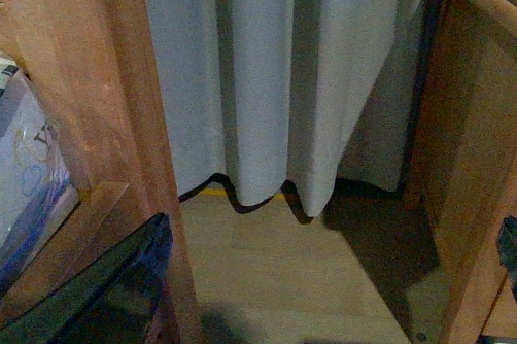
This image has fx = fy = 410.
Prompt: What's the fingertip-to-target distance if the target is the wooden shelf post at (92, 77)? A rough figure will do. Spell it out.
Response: twenty-five centimetres

